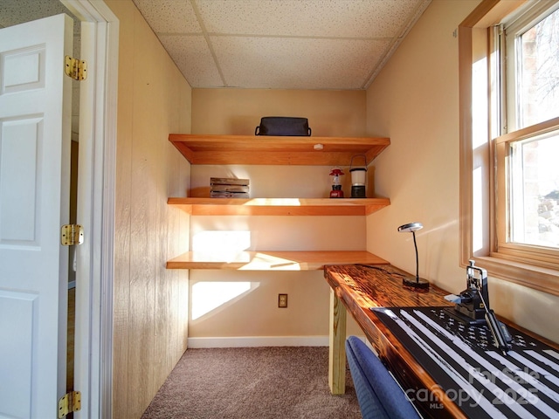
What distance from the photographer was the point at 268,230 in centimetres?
205

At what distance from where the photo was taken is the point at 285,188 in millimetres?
2055

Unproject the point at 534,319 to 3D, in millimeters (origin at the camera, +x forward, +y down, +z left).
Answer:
(749, 357, -827)

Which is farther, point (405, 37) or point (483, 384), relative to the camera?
point (405, 37)

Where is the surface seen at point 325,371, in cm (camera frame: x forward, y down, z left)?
(173, 121, -34)

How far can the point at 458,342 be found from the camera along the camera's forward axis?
69cm

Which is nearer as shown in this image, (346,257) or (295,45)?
(295,45)

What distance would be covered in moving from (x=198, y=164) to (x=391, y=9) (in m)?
1.68

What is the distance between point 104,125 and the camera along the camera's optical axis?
3.38 feet

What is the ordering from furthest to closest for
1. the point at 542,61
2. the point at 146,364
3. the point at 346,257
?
the point at 346,257, the point at 146,364, the point at 542,61

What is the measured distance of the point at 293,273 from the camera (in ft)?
6.71

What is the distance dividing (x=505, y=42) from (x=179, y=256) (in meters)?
2.18

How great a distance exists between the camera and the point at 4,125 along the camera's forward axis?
1.05 metres

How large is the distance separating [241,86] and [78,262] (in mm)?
1734

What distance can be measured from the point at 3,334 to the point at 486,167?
2242 mm

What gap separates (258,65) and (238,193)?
3.17ft

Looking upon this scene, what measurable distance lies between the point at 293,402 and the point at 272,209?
1342 mm

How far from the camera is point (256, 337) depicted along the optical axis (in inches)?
79.6

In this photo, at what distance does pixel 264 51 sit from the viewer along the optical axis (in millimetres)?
1569

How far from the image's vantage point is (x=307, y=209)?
2018 mm

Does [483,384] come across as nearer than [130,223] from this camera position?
Yes

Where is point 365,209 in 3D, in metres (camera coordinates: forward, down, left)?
(2.03, 0.00, -0.75)

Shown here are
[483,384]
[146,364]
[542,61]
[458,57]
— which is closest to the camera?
[483,384]
